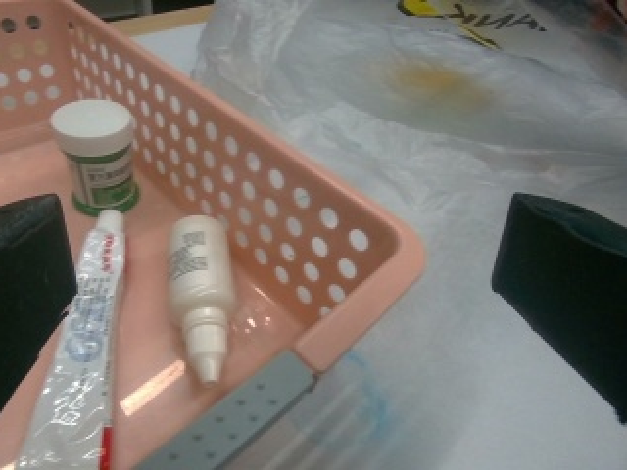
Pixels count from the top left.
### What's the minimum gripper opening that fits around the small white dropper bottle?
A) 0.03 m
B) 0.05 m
A

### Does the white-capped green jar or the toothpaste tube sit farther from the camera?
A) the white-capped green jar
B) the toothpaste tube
A

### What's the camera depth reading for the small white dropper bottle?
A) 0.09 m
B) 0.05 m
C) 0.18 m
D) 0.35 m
C

